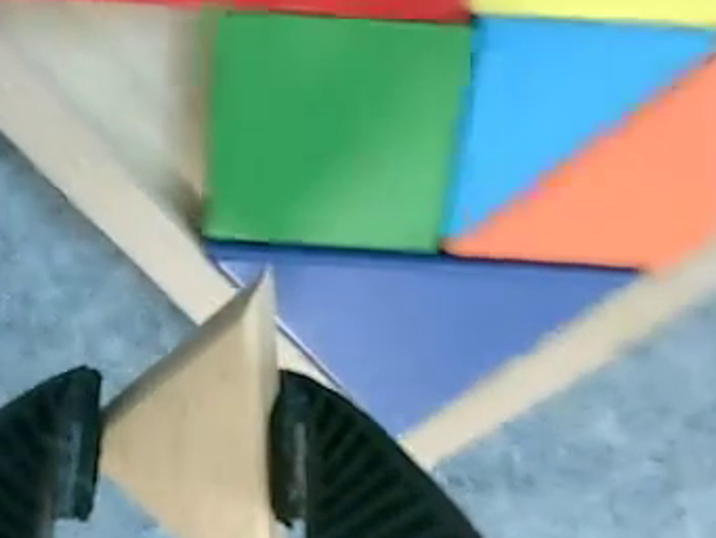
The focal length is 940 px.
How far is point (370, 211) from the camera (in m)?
0.141
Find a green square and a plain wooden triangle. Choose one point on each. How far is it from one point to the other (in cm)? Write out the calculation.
Green square: at (339, 127), depth ≈ 13.5 cm
Plain wooden triangle: at (215, 482), depth ≈ 11.9 cm
Offset across the image ≈ 5.0 cm
Depth offset = 13.5 − 11.9 = 1.6 cm
Distance = √(offset across the image² + depth offset²) = √(5.0² + 1.6²) = 5.2 cm
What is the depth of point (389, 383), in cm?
15.5
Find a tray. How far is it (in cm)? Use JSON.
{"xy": [13, 104], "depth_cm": 13.7}
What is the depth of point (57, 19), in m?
0.133
